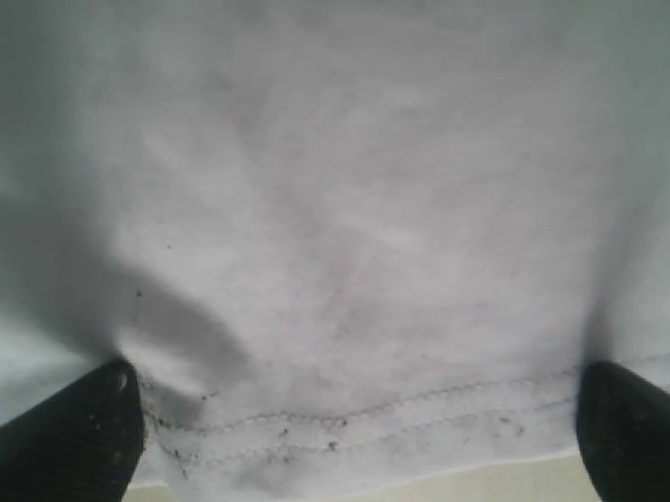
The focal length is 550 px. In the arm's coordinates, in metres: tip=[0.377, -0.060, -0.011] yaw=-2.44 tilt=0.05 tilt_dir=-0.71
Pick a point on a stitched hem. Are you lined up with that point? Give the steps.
Stitched hem: pixel (360, 432)
Where the gripper would land: (365, 394)
Error right in the picture: about -0.001 m
Error up in the picture: about -0.009 m
Picture right, in the arm's axes = (cos(yaw), sin(yaw)) = (cos(-2.44), sin(-2.44)) = (-0.764, -0.645)
Picture up, in the arm's axes = (-sin(yaw), cos(yaw)) = (0.645, -0.764)
Move = error right * picture right + error up * picture up = -0.001 * (-0.764, -0.645) + (-0.009) * (0.645, -0.764) = (-0.005, 0.008) m
Target = tip + move = (0.377, -0.060) + (-0.005, 0.008) = (0.372, -0.052) m
Length of the move = sqrt((-0.005)^2 + 0.008^2) = 0.009 m
Lined up (within 0.02 m)? 0.009 < 0.02, so yes
